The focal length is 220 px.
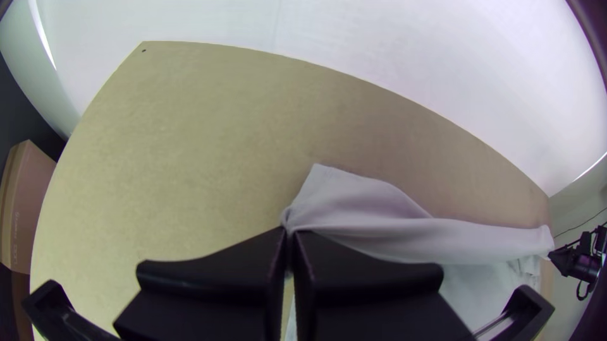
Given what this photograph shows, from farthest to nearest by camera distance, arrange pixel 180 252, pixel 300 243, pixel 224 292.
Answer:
pixel 180 252, pixel 300 243, pixel 224 292

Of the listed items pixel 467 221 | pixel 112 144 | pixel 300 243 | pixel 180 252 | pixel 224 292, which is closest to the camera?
pixel 224 292

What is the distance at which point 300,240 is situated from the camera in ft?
0.26

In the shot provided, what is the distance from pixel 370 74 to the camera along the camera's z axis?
262 millimetres

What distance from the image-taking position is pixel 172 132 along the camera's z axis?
18.1cm

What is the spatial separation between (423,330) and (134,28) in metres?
0.41

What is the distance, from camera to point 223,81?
0.21 metres

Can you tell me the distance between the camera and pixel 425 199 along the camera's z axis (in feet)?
0.66

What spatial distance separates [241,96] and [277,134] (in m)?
0.06

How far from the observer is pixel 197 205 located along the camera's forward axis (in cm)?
16.1

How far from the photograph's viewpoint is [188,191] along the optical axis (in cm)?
16.4

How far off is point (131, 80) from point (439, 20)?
0.38m

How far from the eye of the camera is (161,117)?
0.19 meters

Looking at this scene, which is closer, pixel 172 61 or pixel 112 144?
pixel 112 144

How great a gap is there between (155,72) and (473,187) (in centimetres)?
44.6

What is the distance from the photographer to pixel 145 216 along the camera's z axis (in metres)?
0.15

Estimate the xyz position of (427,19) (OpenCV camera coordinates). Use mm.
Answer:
(160, -178, 167)

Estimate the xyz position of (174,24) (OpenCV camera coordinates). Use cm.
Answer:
(-15.7, -20.5, 21.6)

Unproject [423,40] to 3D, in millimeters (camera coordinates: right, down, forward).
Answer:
(164, -164, 194)

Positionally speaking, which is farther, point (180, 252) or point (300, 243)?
point (180, 252)

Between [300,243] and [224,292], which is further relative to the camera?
[300,243]

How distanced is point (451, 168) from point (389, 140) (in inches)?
4.24

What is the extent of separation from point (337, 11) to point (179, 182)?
241 mm
